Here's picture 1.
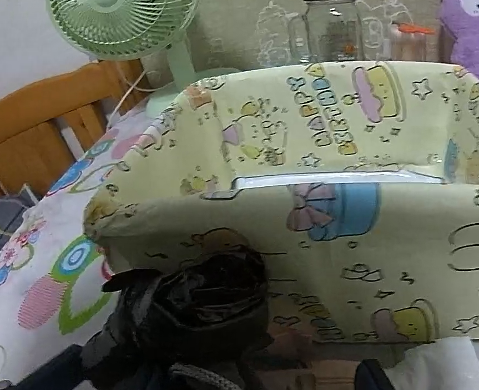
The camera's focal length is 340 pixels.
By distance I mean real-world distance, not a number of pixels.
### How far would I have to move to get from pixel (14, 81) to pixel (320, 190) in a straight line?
0.921 m.

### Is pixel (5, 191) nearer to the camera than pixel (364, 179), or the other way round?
Pixel (364, 179).

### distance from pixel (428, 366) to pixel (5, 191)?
1.229 m.

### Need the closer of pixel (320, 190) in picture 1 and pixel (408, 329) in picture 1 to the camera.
Pixel (320, 190) in picture 1.

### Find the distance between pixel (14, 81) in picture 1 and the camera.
0.718 m.

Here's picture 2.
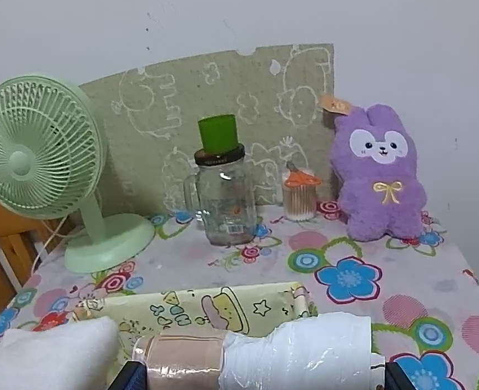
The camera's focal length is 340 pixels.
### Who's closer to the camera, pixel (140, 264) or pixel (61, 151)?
Pixel (61, 151).

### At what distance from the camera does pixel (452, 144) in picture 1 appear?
0.202 m.

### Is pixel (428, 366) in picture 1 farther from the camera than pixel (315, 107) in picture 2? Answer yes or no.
No.

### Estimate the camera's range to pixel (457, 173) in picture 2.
0.558 m.

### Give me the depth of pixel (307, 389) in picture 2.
0.092 m.

